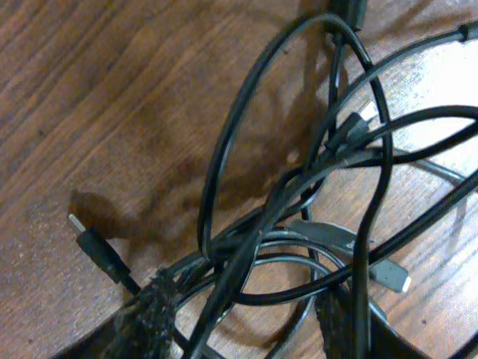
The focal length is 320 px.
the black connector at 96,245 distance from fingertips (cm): 6
